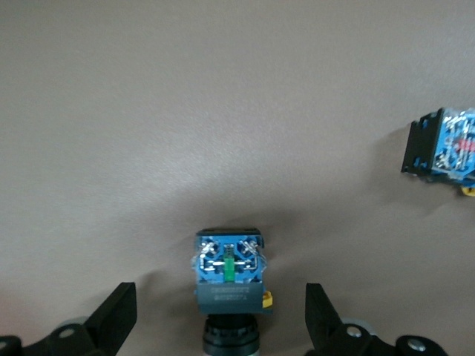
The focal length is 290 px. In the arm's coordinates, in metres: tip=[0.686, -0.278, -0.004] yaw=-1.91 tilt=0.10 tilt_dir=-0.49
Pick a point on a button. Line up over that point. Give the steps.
Button: at (228, 285)
Going straight down, the gripper lands at: (221, 289)
Error right in the picture ≈ 0.004 m
Error up in the picture ≈ 0.009 m
Picture right, in the arm's axes = (cos(yaw), sin(yaw)) = (cos(-1.91), sin(-1.91)) = (-0.333, -0.943)
Picture up, in the arm's axes = (-sin(yaw), cos(yaw)) = (0.943, -0.333)
Move = error right × picture right + error up × picture up = 0.004 × (-0.333, -0.943) + 0.009 × (0.943, -0.333) = (0.007, -0.007) m
Goal = tip + move = (0.686, -0.278) + (0.007, -0.007) = (0.693, -0.285) m
Distance to move = √(0.007² + (-0.007)²) = 0.010 m
Lined up already (within 0.02 m)? 0.010 < 0.02, so yes
